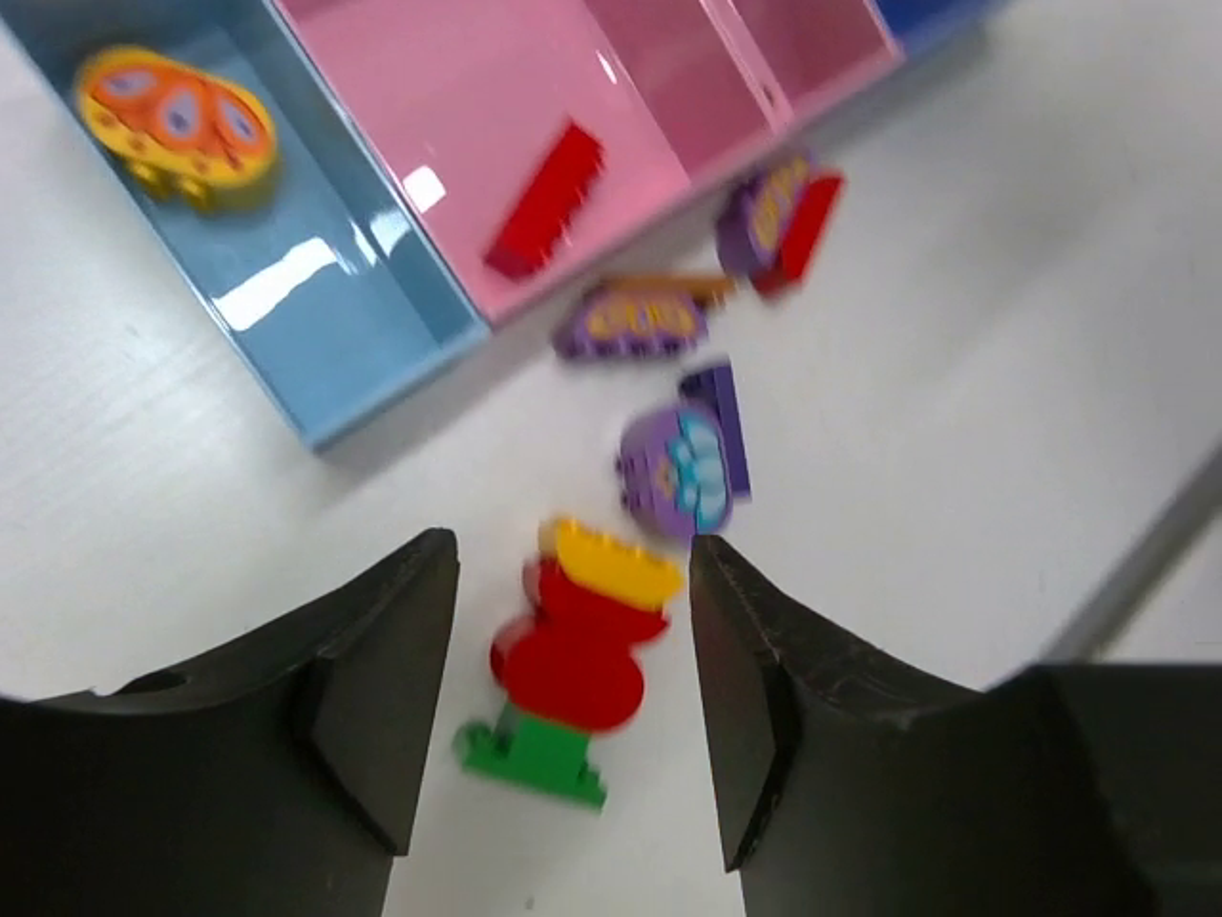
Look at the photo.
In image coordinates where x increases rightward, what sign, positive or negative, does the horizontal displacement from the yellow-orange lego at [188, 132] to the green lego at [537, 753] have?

Positive.

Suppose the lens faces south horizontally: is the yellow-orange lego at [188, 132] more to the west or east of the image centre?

East.

